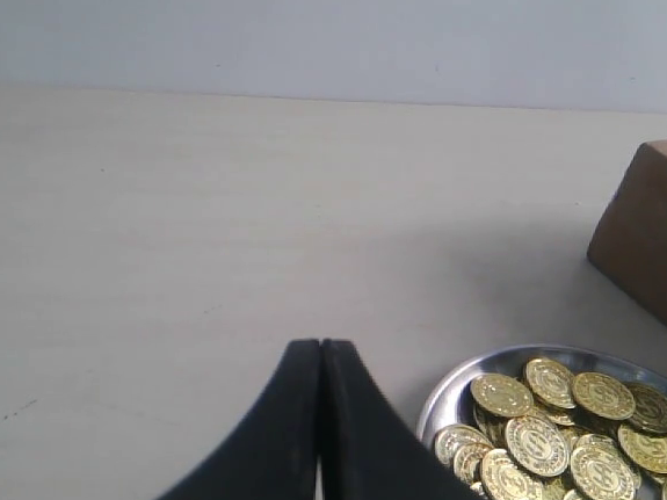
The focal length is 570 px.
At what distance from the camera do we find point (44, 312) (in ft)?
1.192

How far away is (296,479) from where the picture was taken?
70 mm

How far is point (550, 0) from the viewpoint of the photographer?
0.633 meters

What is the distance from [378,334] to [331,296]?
0.151 feet

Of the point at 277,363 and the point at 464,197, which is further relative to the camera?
the point at 464,197

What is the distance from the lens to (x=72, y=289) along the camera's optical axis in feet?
1.252

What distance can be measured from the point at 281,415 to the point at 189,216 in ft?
1.294

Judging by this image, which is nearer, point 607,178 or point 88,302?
point 88,302

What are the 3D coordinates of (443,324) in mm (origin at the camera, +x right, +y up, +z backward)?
(74, -50, -390)

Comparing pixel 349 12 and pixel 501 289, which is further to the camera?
pixel 349 12

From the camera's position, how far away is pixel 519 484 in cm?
29.1

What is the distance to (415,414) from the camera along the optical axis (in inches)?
13.00

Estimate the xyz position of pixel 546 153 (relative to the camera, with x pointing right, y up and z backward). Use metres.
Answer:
(0.227, 0.103, -0.614)

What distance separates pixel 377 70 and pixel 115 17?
0.290m

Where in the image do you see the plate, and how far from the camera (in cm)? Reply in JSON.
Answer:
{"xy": [447, 386], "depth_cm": 33.1}

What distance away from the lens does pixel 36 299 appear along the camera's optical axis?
37.2 cm

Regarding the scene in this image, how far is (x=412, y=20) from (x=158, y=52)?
0.282 m

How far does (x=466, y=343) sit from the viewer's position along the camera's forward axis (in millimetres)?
378
